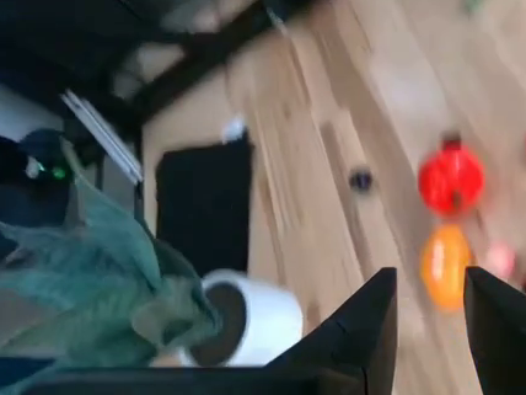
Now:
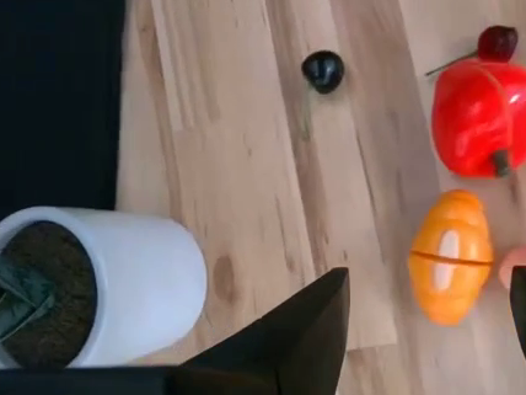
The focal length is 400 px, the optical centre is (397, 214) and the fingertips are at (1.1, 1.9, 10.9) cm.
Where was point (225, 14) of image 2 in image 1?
[304, 158]
